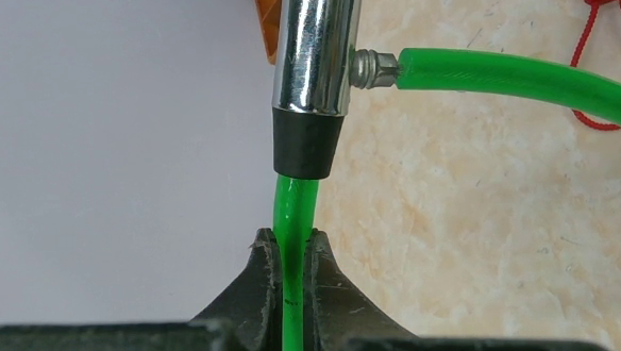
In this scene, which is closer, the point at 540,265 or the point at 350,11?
the point at 350,11

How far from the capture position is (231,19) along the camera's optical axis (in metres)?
0.82

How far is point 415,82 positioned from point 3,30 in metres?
0.67

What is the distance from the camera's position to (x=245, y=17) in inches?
33.19

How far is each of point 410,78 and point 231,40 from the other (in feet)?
2.40

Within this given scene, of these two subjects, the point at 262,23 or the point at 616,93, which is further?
the point at 262,23

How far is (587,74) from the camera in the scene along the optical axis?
0.14 m

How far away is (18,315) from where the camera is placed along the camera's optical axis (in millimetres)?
525

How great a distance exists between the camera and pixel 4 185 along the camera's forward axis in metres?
0.56

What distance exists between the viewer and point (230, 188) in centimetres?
72.8

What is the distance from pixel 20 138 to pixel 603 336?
66.5 cm

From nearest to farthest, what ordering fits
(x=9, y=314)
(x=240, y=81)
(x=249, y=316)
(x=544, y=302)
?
(x=249, y=316)
(x=544, y=302)
(x=9, y=314)
(x=240, y=81)

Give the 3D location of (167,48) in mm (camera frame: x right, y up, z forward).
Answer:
(-231, 205, 736)

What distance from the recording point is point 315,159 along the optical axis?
128mm

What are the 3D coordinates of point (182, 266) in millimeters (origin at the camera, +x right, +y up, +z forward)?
(-184, -130, 650)

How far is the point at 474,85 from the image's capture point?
0.444 ft

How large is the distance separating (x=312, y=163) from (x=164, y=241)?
1.858 ft

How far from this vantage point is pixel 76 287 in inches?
22.30

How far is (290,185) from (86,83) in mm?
620

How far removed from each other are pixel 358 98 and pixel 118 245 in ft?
1.25

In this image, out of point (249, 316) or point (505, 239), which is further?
point (505, 239)

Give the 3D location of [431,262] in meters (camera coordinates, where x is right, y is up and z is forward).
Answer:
(0.131, -0.095, 0.503)

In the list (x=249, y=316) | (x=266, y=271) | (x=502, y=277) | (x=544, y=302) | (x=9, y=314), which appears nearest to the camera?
(x=249, y=316)
